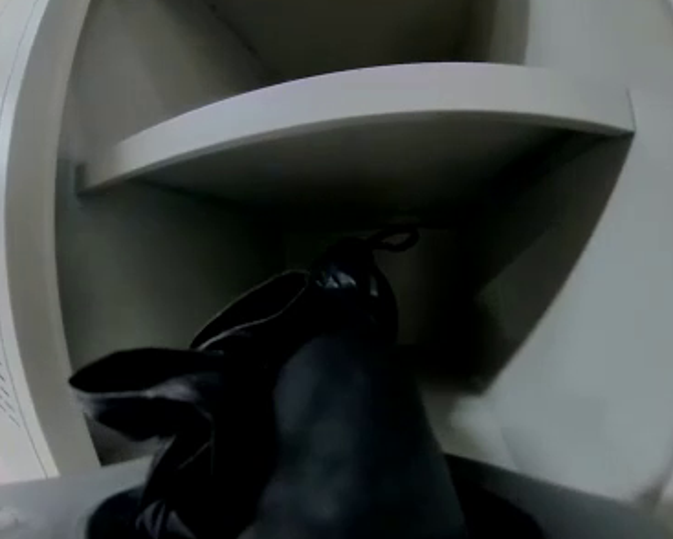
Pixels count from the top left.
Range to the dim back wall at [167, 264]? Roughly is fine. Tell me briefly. 20cm.
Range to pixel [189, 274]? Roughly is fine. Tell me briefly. 22cm.
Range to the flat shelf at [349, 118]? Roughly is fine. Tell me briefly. 10cm.
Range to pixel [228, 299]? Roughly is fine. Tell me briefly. 29cm.
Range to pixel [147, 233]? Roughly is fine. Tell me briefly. 18cm.
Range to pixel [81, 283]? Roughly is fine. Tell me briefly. 12cm.
